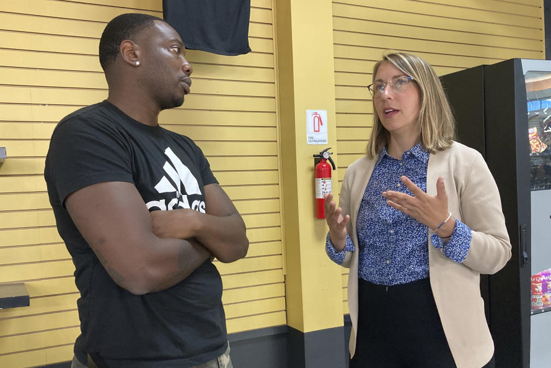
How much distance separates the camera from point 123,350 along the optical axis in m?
1.48

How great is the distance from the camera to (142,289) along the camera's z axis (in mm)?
1461

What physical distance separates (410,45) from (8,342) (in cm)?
401

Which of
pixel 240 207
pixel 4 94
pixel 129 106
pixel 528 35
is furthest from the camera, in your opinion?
pixel 528 35

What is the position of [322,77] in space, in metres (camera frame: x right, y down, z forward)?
(0.38, -0.86, 3.82)

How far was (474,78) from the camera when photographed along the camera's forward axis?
3519 millimetres

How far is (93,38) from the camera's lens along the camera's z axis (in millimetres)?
3254

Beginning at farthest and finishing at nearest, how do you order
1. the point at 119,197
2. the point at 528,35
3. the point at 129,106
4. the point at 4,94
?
the point at 528,35, the point at 4,94, the point at 129,106, the point at 119,197

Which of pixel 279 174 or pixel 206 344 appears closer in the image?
pixel 206 344

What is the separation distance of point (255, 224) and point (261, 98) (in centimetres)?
100

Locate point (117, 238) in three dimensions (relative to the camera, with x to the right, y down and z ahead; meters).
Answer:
(-0.47, 0.16, 1.43)

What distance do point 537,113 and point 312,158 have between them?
173cm

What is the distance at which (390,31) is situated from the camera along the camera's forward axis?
4.36 meters

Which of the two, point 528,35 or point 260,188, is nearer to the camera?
point 260,188

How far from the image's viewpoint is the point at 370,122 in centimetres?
432

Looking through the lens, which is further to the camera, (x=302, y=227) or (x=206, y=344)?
(x=302, y=227)

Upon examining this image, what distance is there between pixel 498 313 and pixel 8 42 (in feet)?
12.3

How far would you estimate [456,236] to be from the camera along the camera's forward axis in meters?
1.74

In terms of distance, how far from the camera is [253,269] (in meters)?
3.76

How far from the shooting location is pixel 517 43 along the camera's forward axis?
499cm

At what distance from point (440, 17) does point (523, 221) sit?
2.34 meters

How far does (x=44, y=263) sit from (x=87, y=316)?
1.80m

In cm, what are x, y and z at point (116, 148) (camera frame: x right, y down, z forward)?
(-50, -11, 152)
